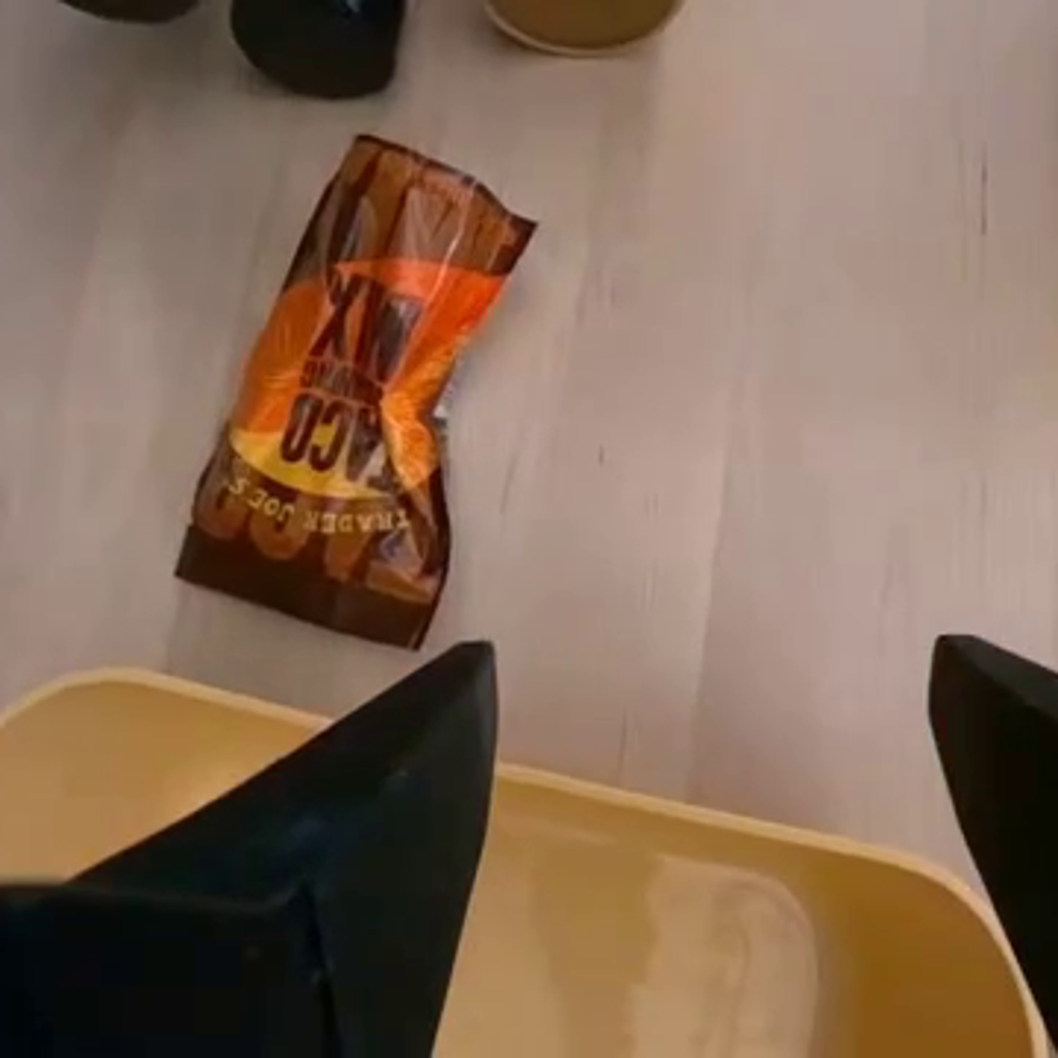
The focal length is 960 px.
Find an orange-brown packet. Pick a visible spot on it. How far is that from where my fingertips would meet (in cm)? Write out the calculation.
Where the fingertips would meet: at (710, 692), depth ≈ 10.9 cm
Orange-brown packet: at (318, 504), depth ≈ 24.4 cm
Ahead = object depth - fingertip depth = 24.4 - 10.9 = 13.5 cm
Right of the fingertips ≈ -8.7 cm
Down from the fingertips ≈ -2.5 cm
Straight-line distance = √(ahead² + right² + down²) = √(13.5² + (-8.7)² + (-2.5)²) = 16.3 cm
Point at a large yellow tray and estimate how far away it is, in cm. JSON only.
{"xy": [686, 930], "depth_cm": 24.2}
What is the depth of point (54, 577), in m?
0.256
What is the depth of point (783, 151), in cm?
28.3
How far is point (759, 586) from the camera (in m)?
0.259
